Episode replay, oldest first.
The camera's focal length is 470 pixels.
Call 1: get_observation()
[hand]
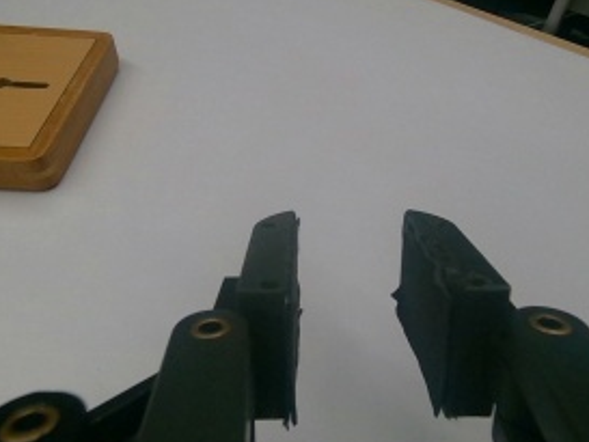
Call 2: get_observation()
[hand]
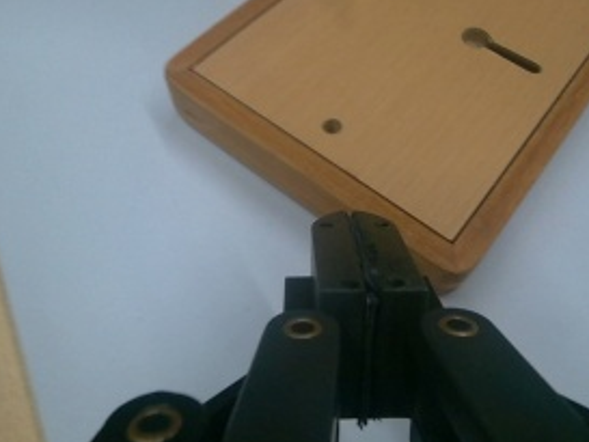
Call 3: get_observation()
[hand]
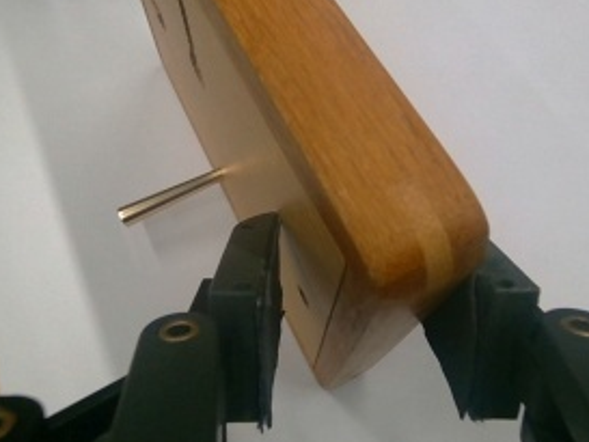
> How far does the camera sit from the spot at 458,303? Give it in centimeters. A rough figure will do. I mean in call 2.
15 centimeters
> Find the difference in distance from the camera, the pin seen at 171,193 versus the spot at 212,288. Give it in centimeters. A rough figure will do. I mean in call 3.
11 centimeters
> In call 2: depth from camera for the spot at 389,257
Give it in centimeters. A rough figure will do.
8 centimeters
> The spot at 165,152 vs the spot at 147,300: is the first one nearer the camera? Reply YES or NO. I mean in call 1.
NO
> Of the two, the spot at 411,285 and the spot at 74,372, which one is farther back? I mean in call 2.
the spot at 74,372
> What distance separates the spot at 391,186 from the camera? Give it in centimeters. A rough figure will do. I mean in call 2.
14 centimeters
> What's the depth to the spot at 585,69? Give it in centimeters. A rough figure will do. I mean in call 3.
24 centimeters
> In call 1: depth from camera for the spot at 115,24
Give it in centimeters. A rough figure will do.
34 centimeters
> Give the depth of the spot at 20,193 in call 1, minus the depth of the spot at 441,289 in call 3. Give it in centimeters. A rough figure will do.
15 centimeters
